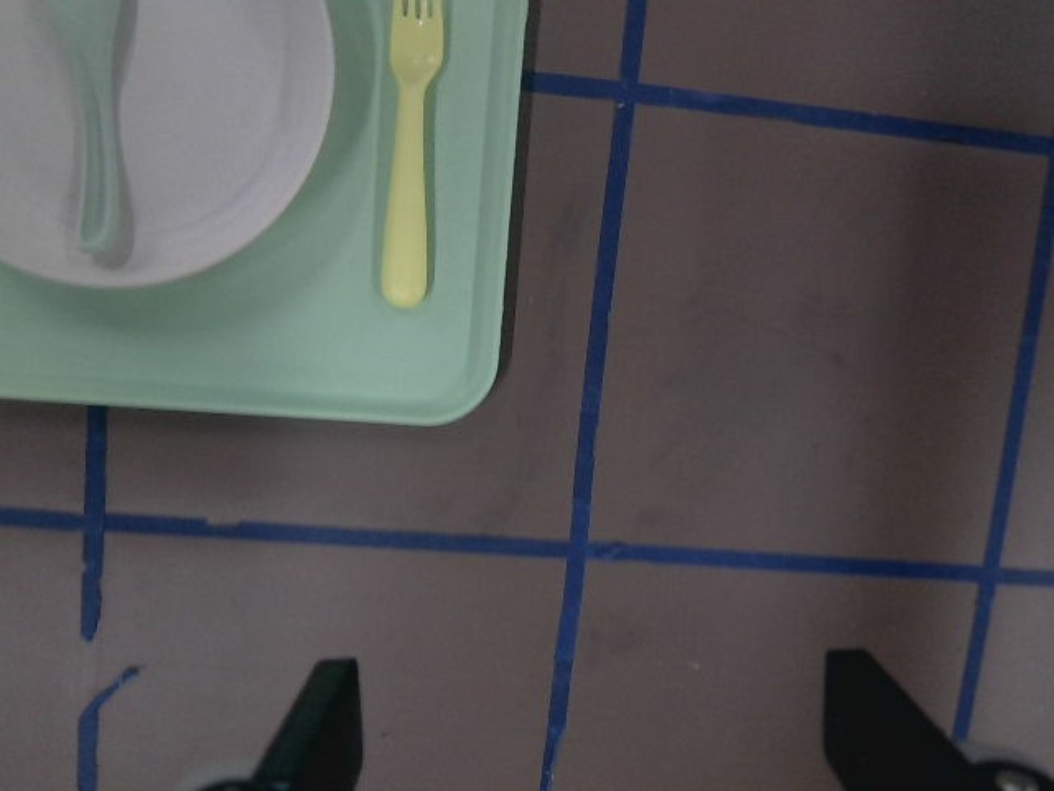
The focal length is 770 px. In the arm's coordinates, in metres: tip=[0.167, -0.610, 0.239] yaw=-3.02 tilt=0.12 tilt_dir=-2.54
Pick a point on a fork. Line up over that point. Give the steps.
Fork: pixel (415, 56)
Going straight down, the gripper lands at: (511, 486)
Offset right in the image ~ -0.041 m
Offset up in the image ~ 0.210 m
Image right, in the arm's axes = (cos(yaw), sin(yaw)) = (cos(-3.02), sin(-3.02)) = (-0.993, -0.121)
Image up, in the arm's axes = (-sin(yaw), cos(yaw)) = (0.121, -0.993)
Move = offset right * image right + offset up * image up = -0.041 * (-0.993, -0.121) + 0.210 * (0.121, -0.993) = (0.066, -0.204) m
Target = tip + move = (0.167, -0.610) + (0.066, -0.204) = (0.233, -0.814) m
Length of the move = sqrt(0.066**2 + (-0.204)**2) = 0.214 m
Already lined up (within 0.02 m)? 0.214 >= 0.02, so no
